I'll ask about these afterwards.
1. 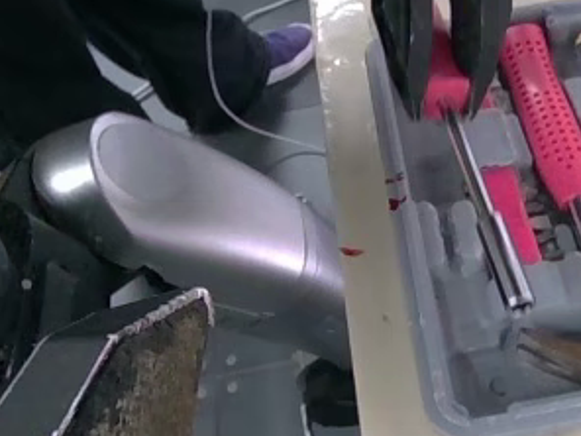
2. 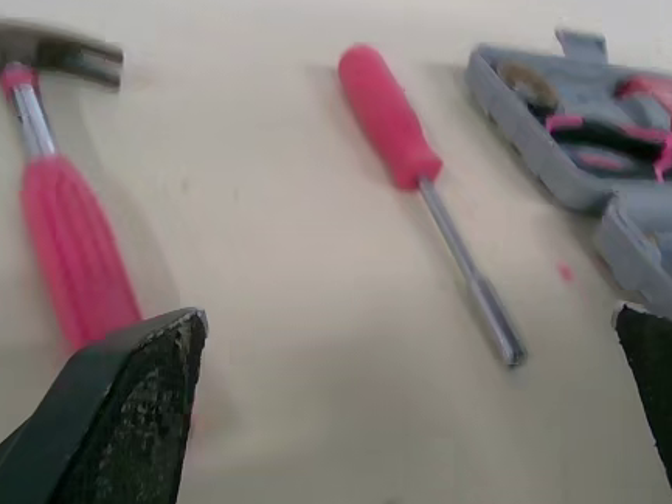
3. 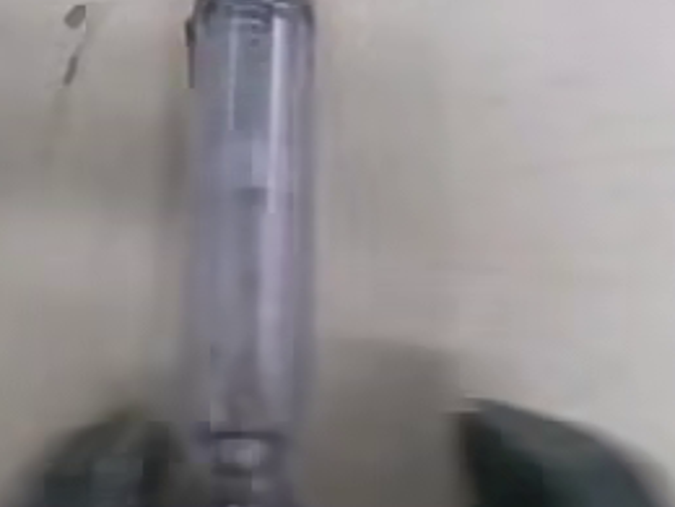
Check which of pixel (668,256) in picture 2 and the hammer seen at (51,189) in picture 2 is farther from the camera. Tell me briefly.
Pixel (668,256) in picture 2, by depth.
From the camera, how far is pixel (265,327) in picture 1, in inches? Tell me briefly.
About 20.5 in from the camera.
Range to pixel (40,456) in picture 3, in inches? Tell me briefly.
Its depth is about 3.8 in.
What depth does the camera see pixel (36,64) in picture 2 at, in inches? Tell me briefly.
8.4 in from the camera.
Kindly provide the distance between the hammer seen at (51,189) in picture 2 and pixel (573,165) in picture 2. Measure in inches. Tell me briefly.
That's roughly 7.9 in.
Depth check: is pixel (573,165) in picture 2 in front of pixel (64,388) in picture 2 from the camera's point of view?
No.
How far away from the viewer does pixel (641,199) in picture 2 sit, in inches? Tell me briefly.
9.8 in from the camera.
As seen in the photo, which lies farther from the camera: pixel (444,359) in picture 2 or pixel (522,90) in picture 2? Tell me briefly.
My answer is pixel (522,90) in picture 2.
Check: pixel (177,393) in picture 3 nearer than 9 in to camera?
Yes.
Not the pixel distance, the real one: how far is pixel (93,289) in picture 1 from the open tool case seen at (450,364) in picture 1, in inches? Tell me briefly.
Around 8.6 in, point to point.
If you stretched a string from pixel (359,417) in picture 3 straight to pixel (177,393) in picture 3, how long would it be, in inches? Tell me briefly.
I'd say 0.7 in.
